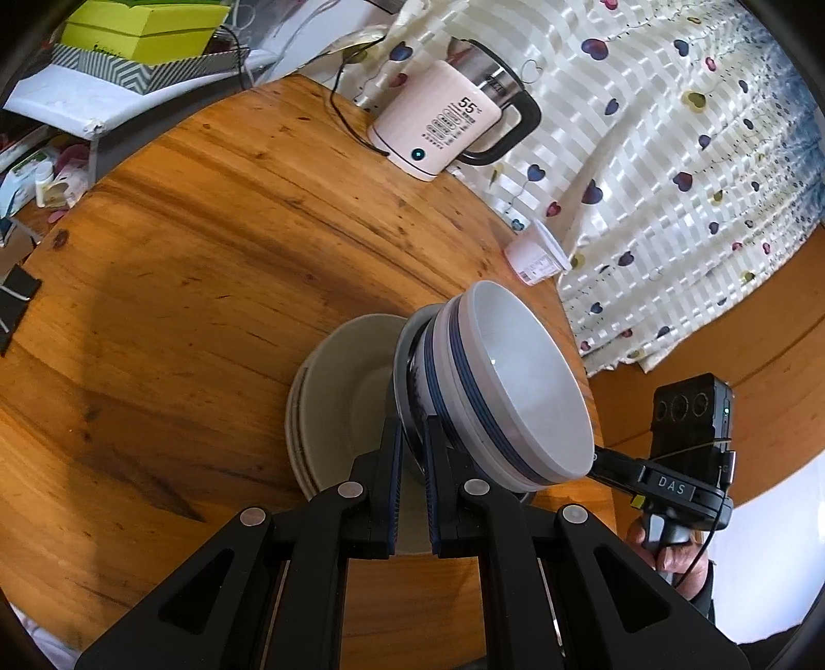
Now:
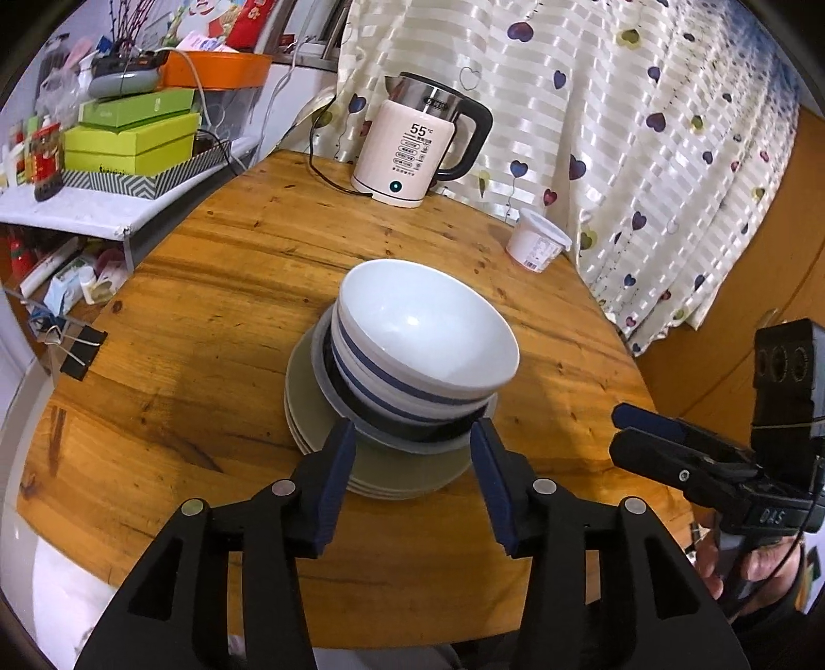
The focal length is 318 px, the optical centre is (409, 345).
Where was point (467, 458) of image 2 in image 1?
hidden
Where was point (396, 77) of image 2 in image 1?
[461, 42]
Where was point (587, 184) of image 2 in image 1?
[597, 212]
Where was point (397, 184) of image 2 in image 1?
[420, 153]
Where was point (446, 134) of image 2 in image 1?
[491, 119]
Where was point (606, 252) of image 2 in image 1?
[587, 278]
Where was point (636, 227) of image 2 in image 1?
[621, 263]
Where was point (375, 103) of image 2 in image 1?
[420, 59]
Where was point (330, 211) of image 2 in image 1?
[344, 161]
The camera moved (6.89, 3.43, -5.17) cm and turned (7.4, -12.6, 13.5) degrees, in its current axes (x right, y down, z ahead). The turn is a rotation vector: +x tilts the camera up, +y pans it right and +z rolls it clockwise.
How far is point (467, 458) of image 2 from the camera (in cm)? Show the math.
Same point in image 1: hidden, so can't triangulate
Depth by eye ≈ 20.5 cm
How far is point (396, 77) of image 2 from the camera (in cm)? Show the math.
Same point in image 1: (461, 42)
Lens distortion: too large to triangulate
Depth by eye ≈ 38.7 cm
